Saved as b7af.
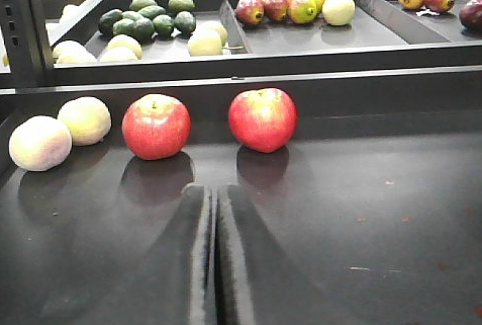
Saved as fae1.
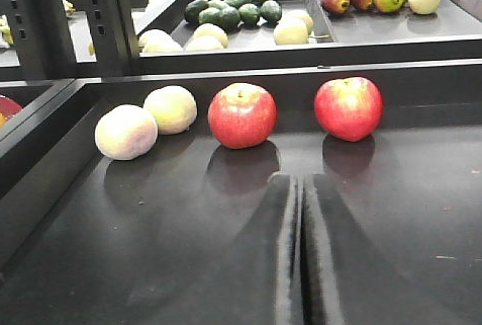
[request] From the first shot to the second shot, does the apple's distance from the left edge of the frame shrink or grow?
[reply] Grow.
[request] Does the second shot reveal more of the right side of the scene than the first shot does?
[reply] No.
